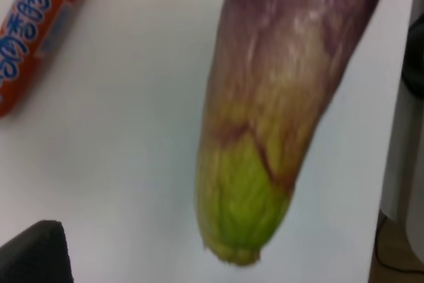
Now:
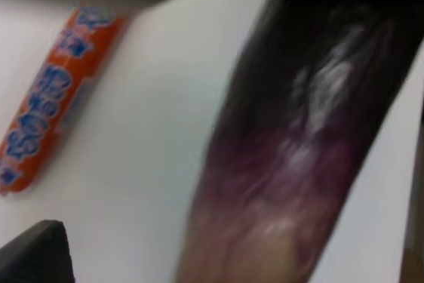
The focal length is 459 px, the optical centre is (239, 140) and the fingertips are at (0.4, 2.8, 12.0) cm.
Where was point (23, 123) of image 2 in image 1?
[2, 45]
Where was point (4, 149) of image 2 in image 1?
out of view
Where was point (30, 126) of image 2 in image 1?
[8, 49]
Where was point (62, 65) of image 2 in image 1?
out of view
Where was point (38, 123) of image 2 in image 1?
[17, 46]
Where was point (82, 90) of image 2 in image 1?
[63, 14]
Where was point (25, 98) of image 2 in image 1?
[4, 20]
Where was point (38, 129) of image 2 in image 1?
[17, 52]
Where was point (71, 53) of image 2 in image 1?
out of view
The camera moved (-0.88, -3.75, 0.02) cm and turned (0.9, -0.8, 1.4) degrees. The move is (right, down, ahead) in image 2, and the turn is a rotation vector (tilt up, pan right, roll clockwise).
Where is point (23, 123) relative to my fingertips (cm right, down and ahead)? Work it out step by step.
Match in image 1: (2, 45)
Lens distortion: small
With the camera's turn undone = (2, 45) rotated by (-0.9, 0.8, -1.4) degrees = (9, 59)
Parallax in y = 59 - 123 = -64 px
Pixels from centre = 59 - 140 = -81 px
Depth = (focal length * move down - pixels from centre * move ahead) / parallax = (459 * (-3.75) - (-81) * 0.02) / (-64) = (-1721.25 - (-1.62)) / (-64) = -1719.63 / (-64) = 26.9 cm
Right of the camera ≈ -12.5 cm
Down from the camera ≈ -1.0 cm
Offset = (right, down, depth) - fingertips = (-12.5, -1.0, 26.9) - (0.4, 2.8, 12.0) = (-12.9, -3.8, 14.9) cm
If I closed now, would that point be between the fingertips? no
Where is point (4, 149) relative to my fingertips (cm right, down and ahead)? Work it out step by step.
Match in image 1: out of view, so can't triangulate
Depth by eye ≈ 27.6 cm
Right of the camera ≈ -13.9 cm
Down from the camera ≈ 0.5 cm
Offset = (right, down, depth) - fingertips = (-13.9, 0.5, 27.6) - (0.4, 2.8, 12.0) = (-14.3, -2.3, 15.6) cm
If I closed now, would that point be between the fingertips? no
